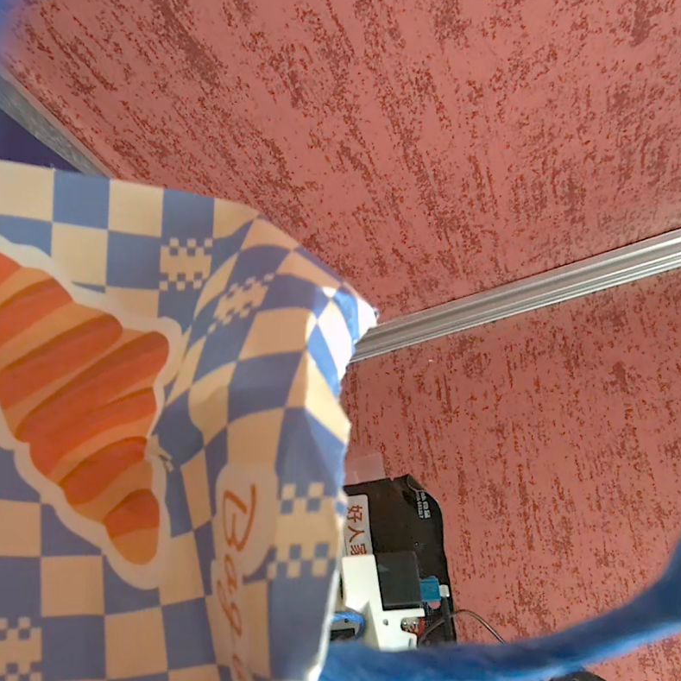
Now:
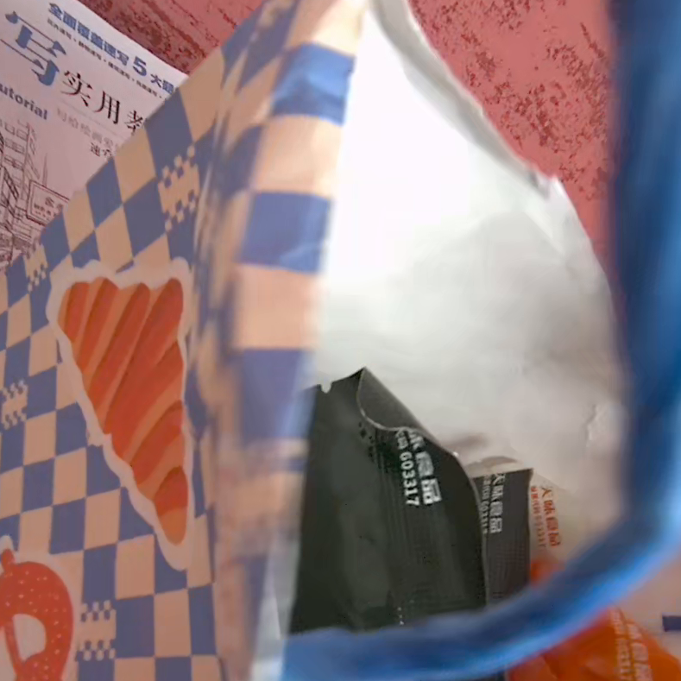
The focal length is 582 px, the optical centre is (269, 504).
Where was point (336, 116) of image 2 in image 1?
moved
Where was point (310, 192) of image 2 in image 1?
moved
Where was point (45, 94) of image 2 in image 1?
out of view
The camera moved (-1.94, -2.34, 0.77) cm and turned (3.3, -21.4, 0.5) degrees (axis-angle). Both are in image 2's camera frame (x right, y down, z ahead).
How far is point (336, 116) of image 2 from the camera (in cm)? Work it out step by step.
In image 1: it moved, so can't triangulate
Estimated depth ~ 8.3 cm
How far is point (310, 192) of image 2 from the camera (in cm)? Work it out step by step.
In image 1: it moved, so can't triangulate
Estimated depth ~ 8.2 cm
